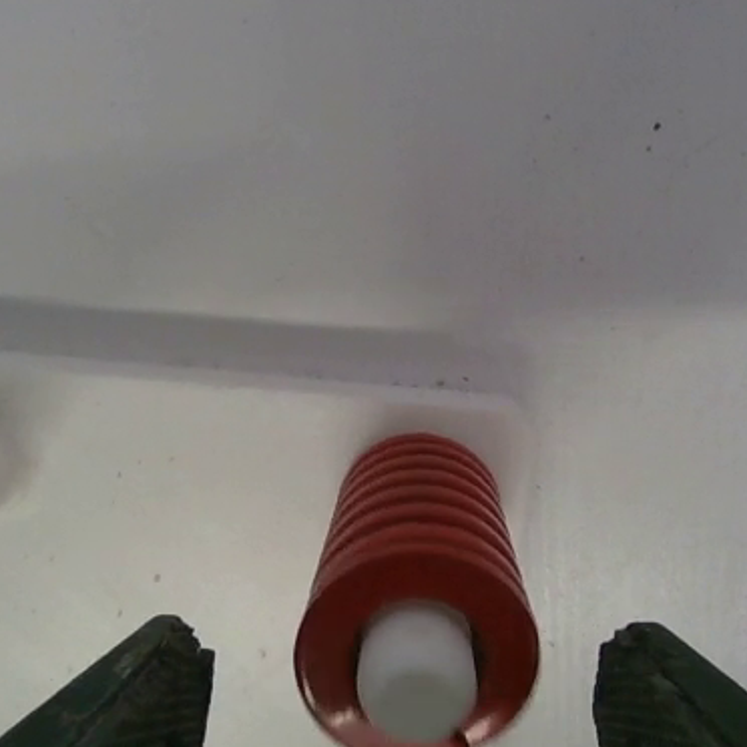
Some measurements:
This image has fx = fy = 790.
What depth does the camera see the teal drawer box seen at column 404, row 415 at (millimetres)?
Not in this picture
